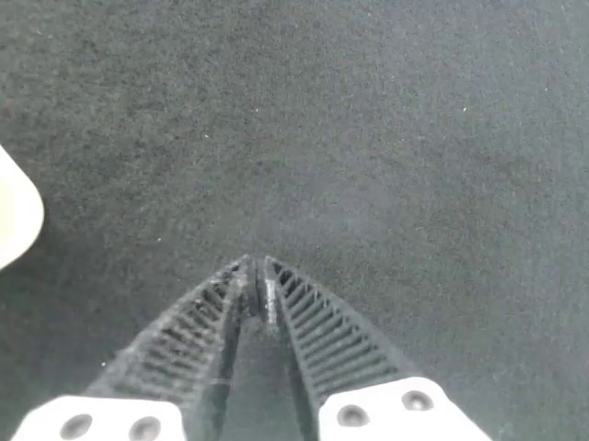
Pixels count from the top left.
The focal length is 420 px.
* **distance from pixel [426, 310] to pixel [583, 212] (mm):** 91
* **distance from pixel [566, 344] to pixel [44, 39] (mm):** 242
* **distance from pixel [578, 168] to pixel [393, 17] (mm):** 110
